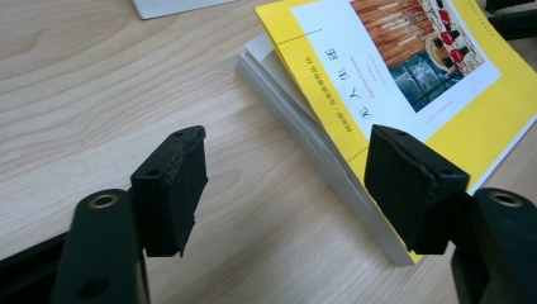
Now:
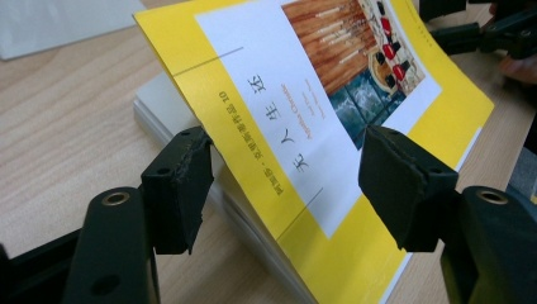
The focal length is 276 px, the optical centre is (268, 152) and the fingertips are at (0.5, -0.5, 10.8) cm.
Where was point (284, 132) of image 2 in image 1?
[352, 90]
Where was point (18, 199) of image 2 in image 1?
[157, 116]
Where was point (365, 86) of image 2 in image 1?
[422, 64]
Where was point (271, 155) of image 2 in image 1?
[342, 104]
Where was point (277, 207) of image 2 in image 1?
[347, 140]
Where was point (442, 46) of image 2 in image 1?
[504, 35]
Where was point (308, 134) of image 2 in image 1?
[371, 94]
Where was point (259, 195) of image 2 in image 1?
[333, 129]
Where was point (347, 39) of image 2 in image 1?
[406, 27]
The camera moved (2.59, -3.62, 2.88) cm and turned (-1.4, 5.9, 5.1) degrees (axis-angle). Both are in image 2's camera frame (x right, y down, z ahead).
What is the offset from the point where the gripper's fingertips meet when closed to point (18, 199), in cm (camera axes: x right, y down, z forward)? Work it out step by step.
Same point in image 1: (157, 116)
Lens distortion: small
Without the rotation = (157, 116) rotated by (1.4, -5.9, -5.1) degrees = (119, 119)
Parallax in x = 119 - 18 = 101 px
Pixels from centre = 119 - 268 = -149 px
Depth = (focal length * move right - pixels from centre * move ahead) / parallax = (276 * 2.59 - (-149) * 2.88) / 101 = (714.84 - (-429.12)) / 101 = 1143.96 / 101 = 11.3 cm
Right of the camera ≈ -10.4 cm
Down from the camera ≈ 2.0 cm
From the fingertips = (right, down, depth) - fingertips = (-10.4, 2.0, 11.3) - (0.5, -0.5, 10.8) = (-10.9, 2.5, 0.5) cm
Between the fingers? no
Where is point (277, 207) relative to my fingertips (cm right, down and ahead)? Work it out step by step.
Same point in image 1: (347, 140)
Lens distortion: small
Without the rotation = (347, 140) rotated by (1.4, -5.9, -5.1) degrees = (316, 128)
Parallax in y = 128 - 207 = -79 px
Pixels from centre = 128 - 152 = -24 px
Depth = (focal length * move down - pixels from centre * move ahead) / parallax = (276 * (-3.62) - (-24) * 2.88) / (-79) = (-999.12 - (-69.12)) / (-79) = -930 / (-79) = 11.8 cm
Right of the camera = (x - centre x) * depth / focal length = (277 - 268) * 11.8 / 276 = 0.4 cm
Down from the camera = (y - centre y) * depth / focal length = (207 - 152) * 11.8 / 276 = 2.4 cm
From the fingertips = (right, down, depth) - fingertips = (0.4, 2.4, 11.8) - (0.5, -0.5, 10.8) = (-0.1, 2.9, 1.0) cm
Between the fingers? no
